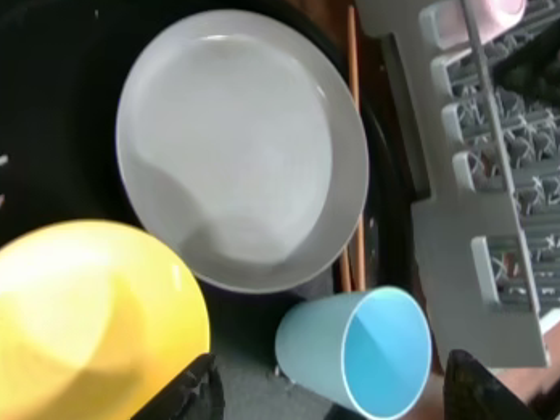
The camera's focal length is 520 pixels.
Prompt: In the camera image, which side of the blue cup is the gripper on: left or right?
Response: left

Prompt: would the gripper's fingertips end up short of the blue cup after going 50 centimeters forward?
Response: no

